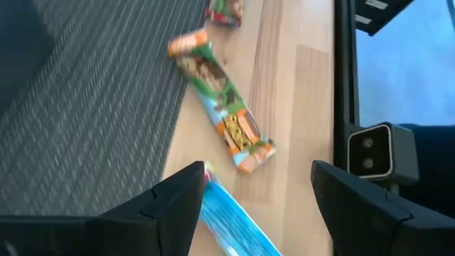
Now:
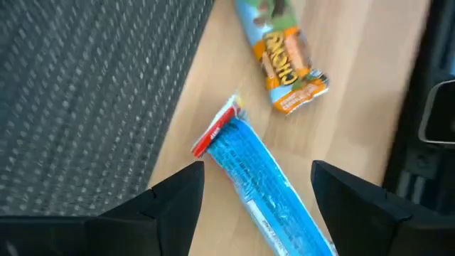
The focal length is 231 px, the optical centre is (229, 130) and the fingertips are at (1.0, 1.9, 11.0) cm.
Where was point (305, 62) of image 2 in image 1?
[255, 133]
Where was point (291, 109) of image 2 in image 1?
[251, 168]
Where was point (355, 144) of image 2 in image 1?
[306, 187]
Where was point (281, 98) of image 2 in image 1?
[242, 161]
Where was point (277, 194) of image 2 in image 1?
[250, 238]
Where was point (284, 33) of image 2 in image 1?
[236, 115]
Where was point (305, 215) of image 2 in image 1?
[275, 253]
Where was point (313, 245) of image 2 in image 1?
out of view
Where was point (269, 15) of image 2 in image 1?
[224, 104]
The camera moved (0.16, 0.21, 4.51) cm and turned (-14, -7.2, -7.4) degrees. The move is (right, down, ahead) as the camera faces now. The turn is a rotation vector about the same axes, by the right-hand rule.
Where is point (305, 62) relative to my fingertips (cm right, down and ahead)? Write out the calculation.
Same point in image 1: (255, 133)
Lens distortion: small
With the camera's turn undone = (255, 133) rotated by (14, 7.2, 7.4) degrees = (289, 81)
Shift in y = 81 - 62 = 19 px
Pixels from centre = 81 - 130 = -49 px
Depth = (focal length · move down - pixels from centre · move ahead) / shift = (231 · 0.21 - (-49) · 4.51) / 19 = (48.51 - (-220.99)) / 19 = 269.5 / 19 = 14.2 cm
Right of the camera = (x - centre x) · depth / focal length = (305 - 229) · 14.2 / 231 = 4.7 cm
Down from the camera = (y - centre y) · depth / focal length = (62 - 130) · 14.2 / 231 = -4.2 cm
From the fingertips = (right, down, depth) - fingertips = (4.7, -4.2, 14.2) - (1.0, 1.9, 11.0) = (3.7, -6.1, 3.2) cm
If I closed now, would that point be between the fingertips? no
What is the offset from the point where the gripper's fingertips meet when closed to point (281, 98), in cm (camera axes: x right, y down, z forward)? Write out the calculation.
Same point in image 1: (242, 161)
Lens distortion: small
With the camera's turn undone = (242, 161) rotated by (14, 7.2, 7.4) degrees = (271, 108)
Shift in x = 271 - 281 = -10 px
Pixels from centre = 271 - 229 = 42 px
Depth = (focal length · move right - pixels from centre · move ahead) / shift = (231 · 0.16 - 42 · 4.51) / (-10) = (36.96 - 189.42) / (-10) = -152.46 / (-10) = 15.2 cm
Right of the camera = (x - centre x) · depth / focal length = (281 - 229) · 15.2 / 231 = 3.4 cm
Down from the camera = (y - centre y) · depth / focal length = (98 - 130) · 15.2 / 231 = -2.1 cm
From the fingertips = (right, down, depth) - fingertips = (3.4, -2.1, 15.2) - (1.0, 1.9, 11.0) = (2.4, -4.0, 4.2) cm
If I closed now, would that point be between the fingertips? no
